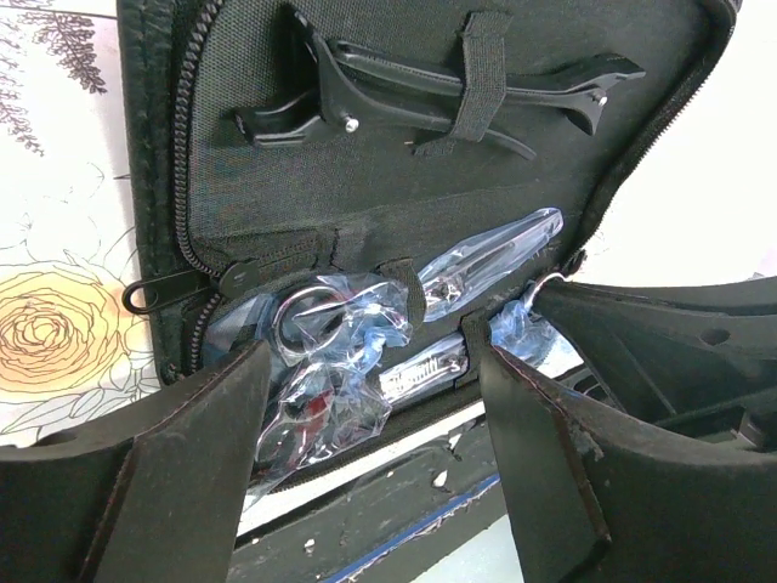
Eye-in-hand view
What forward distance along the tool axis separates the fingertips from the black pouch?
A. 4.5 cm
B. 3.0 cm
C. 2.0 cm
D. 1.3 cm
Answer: B.
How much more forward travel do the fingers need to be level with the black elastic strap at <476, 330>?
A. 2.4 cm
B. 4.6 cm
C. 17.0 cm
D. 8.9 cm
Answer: B.
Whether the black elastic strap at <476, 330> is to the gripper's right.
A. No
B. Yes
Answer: B.
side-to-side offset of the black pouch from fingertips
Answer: Left: 1.1 cm
